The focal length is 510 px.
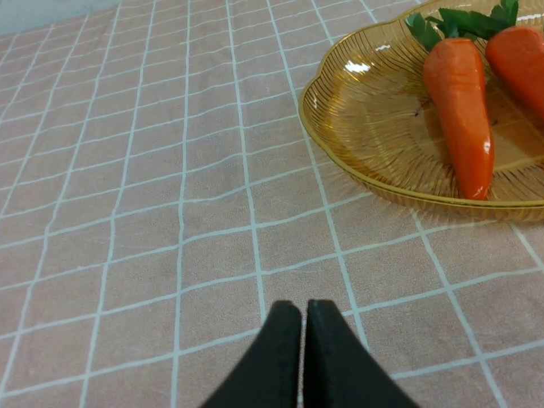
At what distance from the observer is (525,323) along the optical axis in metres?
0.222

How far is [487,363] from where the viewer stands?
0.211 meters

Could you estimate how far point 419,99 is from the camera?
35.5 centimetres

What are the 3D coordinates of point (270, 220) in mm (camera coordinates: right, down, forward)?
(-1, 10, 307)

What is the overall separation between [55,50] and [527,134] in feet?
1.697

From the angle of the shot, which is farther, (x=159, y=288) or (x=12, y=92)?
(x=12, y=92)

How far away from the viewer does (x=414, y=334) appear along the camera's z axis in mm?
232

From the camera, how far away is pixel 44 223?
35.8 centimetres

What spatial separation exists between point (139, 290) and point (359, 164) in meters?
0.151

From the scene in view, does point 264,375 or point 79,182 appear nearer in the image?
point 264,375

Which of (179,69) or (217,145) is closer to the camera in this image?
(217,145)

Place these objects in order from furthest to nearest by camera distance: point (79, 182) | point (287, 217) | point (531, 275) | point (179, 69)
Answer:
point (179, 69) → point (79, 182) → point (287, 217) → point (531, 275)

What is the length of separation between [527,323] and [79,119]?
39.1 cm

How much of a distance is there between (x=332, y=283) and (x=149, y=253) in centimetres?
11.7

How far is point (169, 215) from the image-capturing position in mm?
334

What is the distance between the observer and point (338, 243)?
28.2 cm

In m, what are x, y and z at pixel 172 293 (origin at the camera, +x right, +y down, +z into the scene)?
(-0.055, 0.050, 0.285)

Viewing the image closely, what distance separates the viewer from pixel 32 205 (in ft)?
1.238

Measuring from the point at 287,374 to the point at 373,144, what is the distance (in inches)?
10.49

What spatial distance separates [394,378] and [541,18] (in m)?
0.290

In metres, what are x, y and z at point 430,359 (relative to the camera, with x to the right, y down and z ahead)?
(0.069, 0.068, 0.220)

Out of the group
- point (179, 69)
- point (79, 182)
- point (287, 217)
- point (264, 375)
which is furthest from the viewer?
point (179, 69)

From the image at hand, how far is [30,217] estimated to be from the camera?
36.7 cm
